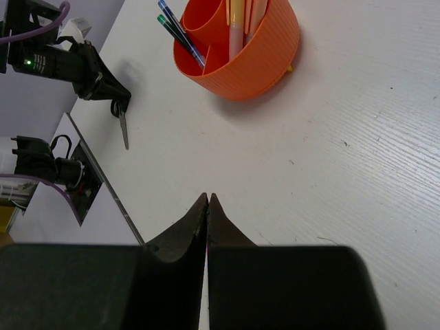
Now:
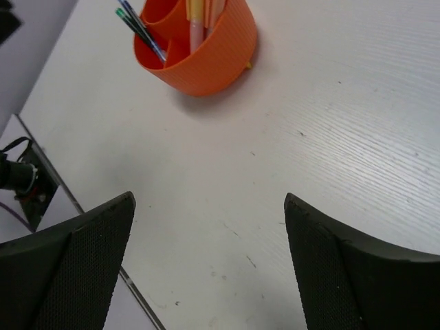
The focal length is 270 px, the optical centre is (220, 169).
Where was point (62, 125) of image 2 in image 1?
[107, 125]
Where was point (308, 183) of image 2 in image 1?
[351, 197]
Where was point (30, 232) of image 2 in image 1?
[78, 225]
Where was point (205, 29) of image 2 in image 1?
[245, 35]
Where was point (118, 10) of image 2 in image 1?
[159, 16]
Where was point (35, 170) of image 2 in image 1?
[82, 166]
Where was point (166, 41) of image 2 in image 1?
[205, 47]
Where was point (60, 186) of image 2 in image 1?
[104, 183]
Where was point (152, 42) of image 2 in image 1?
[192, 47]
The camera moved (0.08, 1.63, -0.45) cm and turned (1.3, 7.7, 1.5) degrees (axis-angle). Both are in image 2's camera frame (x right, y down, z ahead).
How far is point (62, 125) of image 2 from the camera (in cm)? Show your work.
In image 1: (107, 125)
Lens distortion: small
With the camera's turn undone = (107, 125) rotated by (-1.3, -7.7, -1.5) degrees = (61, 132)
Disparity in y = 132 - 125 = 7 px, too small to triangulate
Depth by eye ~ 60.5 cm
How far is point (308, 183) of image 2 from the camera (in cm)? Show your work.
In image 1: (351, 197)
Lens distortion: small
With the camera's turn undone = (351, 197) rotated by (-1.3, -7.7, -1.5) degrees = (310, 199)
Disparity in y = 199 - 183 = 16 px
Pixels from centre = 199 - 169 = 30 px
Depth = (focal length * move down - pixels from centre * move ahead) / disparity = (270 * 1.63 - 30 * (-0.45)) / 16 = (440.1 - (-13.5)) / 16 = 453.6 / 16 = 28.4 cm
